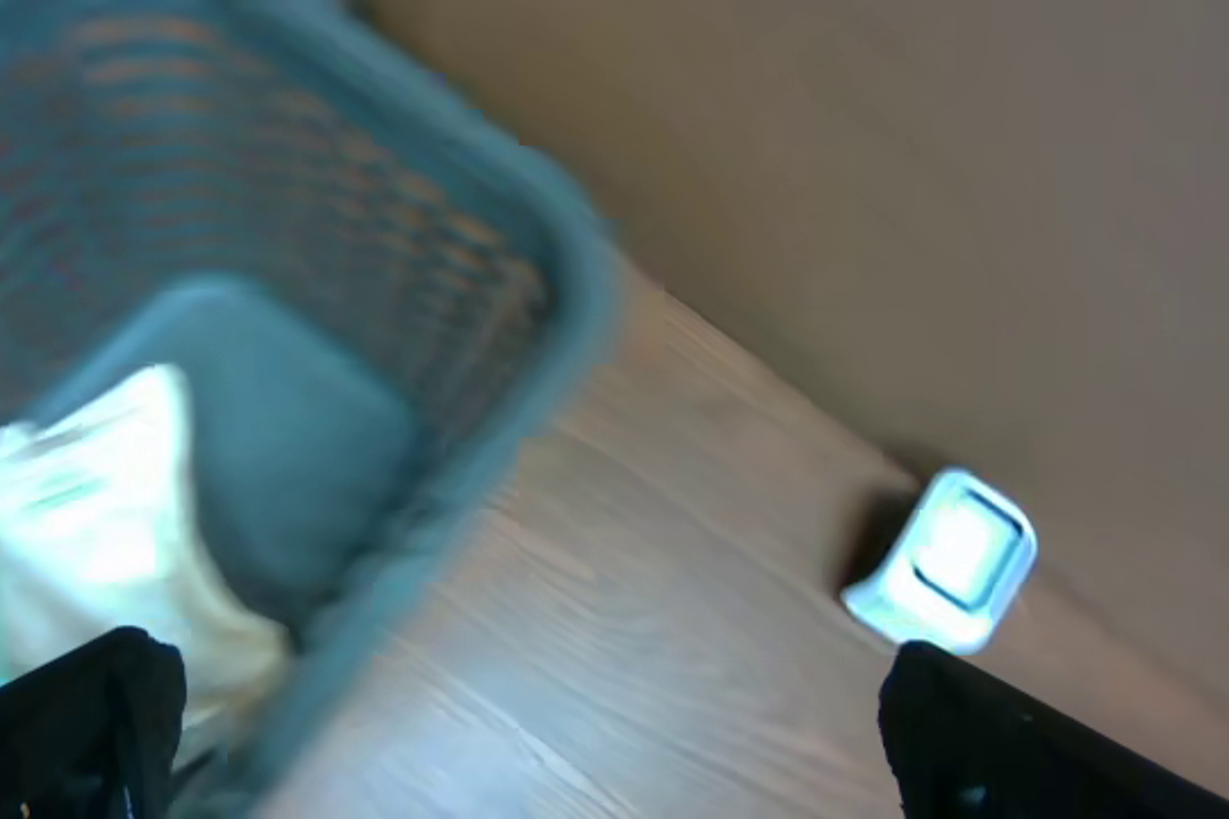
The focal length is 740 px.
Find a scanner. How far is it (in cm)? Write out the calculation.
Location: (945, 558)
Edges: (895, 642), (1008, 499)
Span in the image = √((1008 - 895)² + (642 - 499)²) = 182 px
Physical span ≈ 14.1 cm
Depth = focal length × physical span / span in the image = 740 × 14.1 / 182 = 57.3 cm
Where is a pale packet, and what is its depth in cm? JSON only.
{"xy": [99, 535], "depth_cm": 42.6}
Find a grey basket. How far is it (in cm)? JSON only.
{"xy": [474, 342], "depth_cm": 42.3}
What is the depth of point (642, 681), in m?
0.542
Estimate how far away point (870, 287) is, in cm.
56.6
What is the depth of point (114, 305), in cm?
48.1
